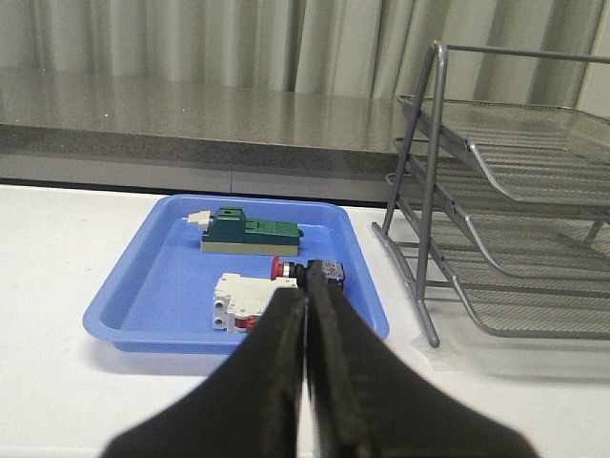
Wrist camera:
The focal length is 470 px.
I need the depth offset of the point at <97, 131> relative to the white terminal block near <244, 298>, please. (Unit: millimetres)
281

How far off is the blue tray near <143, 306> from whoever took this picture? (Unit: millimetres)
456

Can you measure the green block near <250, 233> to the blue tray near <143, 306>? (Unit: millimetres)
157

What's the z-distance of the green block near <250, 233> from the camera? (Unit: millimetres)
567

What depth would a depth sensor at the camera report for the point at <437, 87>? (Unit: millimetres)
456

